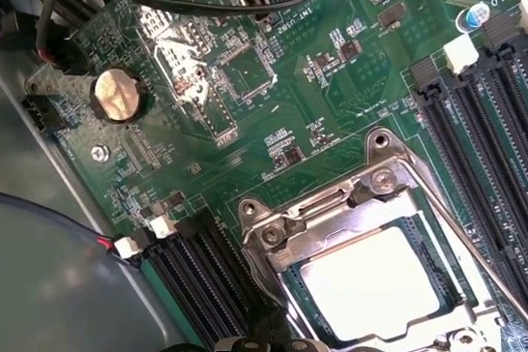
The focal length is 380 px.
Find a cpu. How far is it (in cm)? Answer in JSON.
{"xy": [368, 281], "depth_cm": 14.7}
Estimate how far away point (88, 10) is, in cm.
16.1
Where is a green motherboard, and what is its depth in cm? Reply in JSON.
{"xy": [248, 88], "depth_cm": 14.3}
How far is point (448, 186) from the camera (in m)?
0.135
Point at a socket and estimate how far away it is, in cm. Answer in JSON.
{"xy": [383, 178], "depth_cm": 13.6}
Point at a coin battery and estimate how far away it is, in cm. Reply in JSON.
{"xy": [118, 94], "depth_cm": 15.2}
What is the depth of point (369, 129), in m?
0.137
